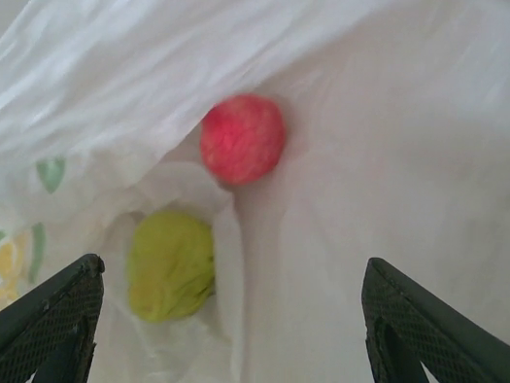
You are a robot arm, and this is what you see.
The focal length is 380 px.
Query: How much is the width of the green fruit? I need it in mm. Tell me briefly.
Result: roughly 58 mm
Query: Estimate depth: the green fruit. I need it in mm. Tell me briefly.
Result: The depth is 249 mm.
